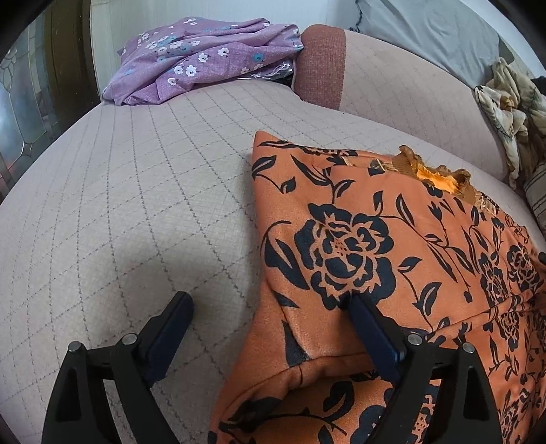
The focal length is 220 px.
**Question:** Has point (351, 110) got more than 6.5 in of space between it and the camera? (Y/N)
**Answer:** Y.

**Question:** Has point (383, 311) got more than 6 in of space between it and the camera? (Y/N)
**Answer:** N.

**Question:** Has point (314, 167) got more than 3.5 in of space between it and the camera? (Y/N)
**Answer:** Y.

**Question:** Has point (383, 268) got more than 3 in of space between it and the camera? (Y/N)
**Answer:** Y.

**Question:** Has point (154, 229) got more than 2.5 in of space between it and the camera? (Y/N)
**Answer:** Y.

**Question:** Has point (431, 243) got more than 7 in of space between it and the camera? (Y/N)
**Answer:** N.

